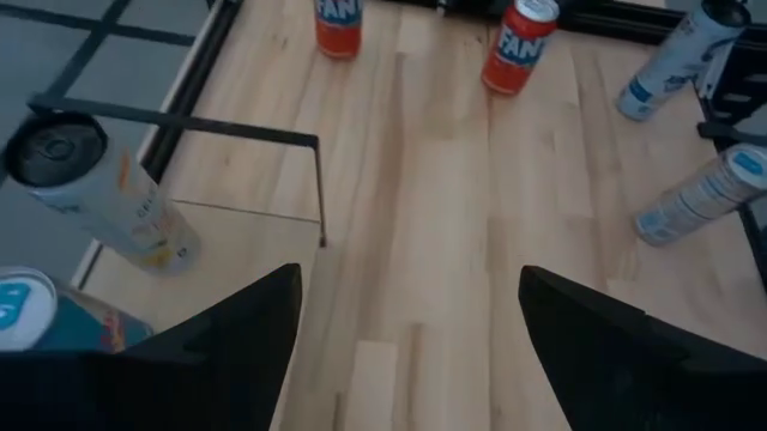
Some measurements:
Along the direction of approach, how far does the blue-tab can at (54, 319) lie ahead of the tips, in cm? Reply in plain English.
Measured along the approach axis, the fingertips are short of the blue-tab can at (54, 319) by 7.9 centimetres.

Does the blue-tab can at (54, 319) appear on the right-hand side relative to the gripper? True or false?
False

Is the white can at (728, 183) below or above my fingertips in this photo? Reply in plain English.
The white can at (728, 183) appears above the fingertips in the photo.

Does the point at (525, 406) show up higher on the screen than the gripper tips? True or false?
False.

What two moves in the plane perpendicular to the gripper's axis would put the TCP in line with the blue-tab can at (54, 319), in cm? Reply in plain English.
In the tool frame, pointing the fingers straight at the blue-tab can at (54, 319) calls for a shift of 18.9 centimetres to the left and 6.6 centimetres down.

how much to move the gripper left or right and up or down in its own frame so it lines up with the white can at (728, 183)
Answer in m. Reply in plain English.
To center the white can at (728, 183) on the tool axis, the gripper moves 0.318 metres to the right and 0.039 metres down.

